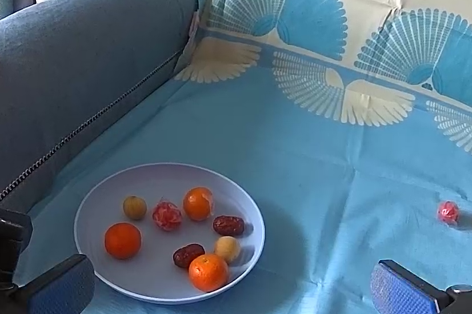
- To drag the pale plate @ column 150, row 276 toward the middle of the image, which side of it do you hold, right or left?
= right
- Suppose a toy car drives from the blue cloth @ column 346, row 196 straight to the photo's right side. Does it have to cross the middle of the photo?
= no
